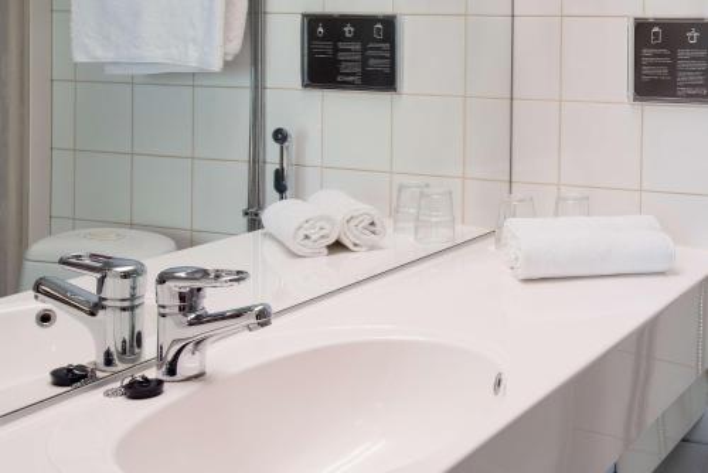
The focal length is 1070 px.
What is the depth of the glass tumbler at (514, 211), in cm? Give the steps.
Edge pixels: (494, 237), (534, 201)
Actual size: about 10.6 cm
Size in pixels = sqrt((534 - 494)^2 + (237 - 201)^2) = 54 px
Distance from the camera = focal length * actual size / size in pixels = 1070 * 10.6 / 54 = 210.0 cm
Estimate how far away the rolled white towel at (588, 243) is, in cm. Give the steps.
Edge pixels: (503, 249), (675, 244)
Actual size: about 29.3 cm
Size in pixels = sqrt((675 - 503)^2 + (249 - 244)^2) = 172 px
Distance from the camera = focal length * actual size / size in pixels = 1070 * 29.3 / 172 = 182.3 cm
